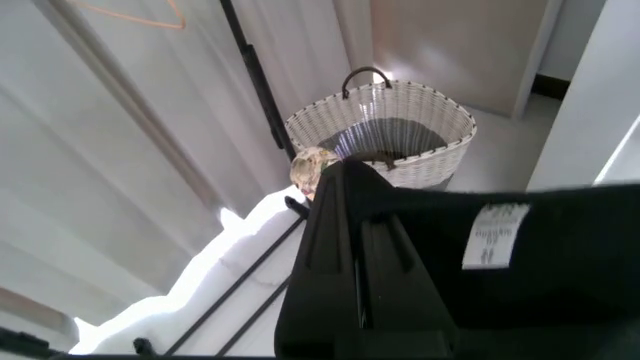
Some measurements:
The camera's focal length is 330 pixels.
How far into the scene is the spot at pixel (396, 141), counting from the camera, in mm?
1154
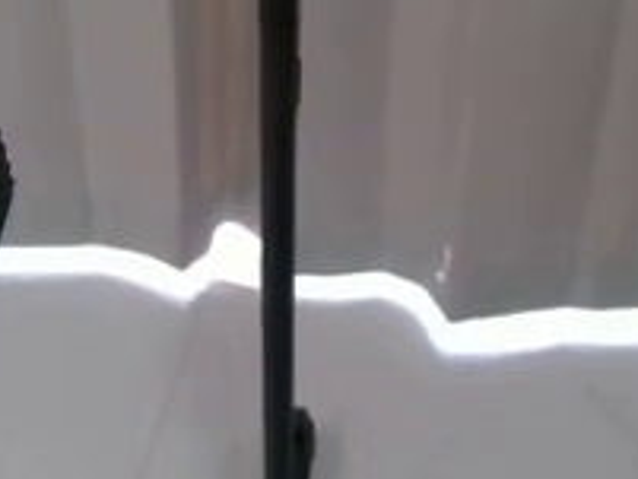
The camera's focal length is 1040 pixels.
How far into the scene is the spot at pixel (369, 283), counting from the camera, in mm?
1250
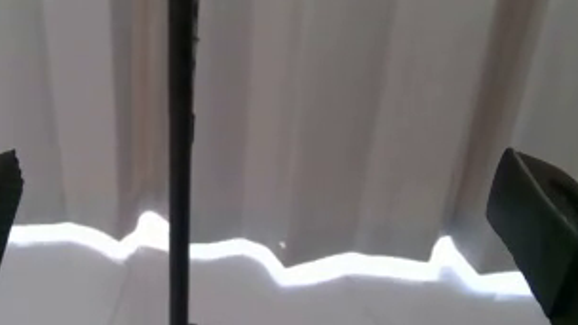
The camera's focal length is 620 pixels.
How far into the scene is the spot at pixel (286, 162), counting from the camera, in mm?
1021
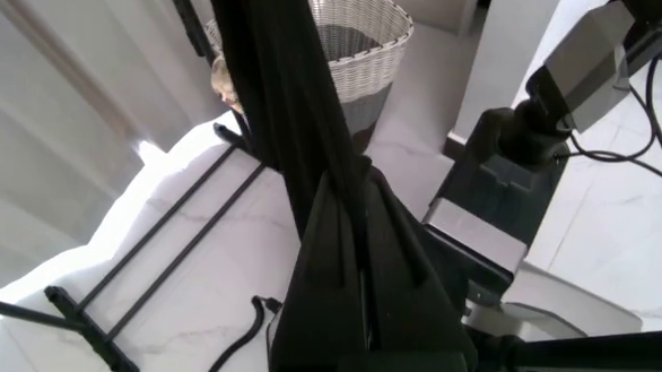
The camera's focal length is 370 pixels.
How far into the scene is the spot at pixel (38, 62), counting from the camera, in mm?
883
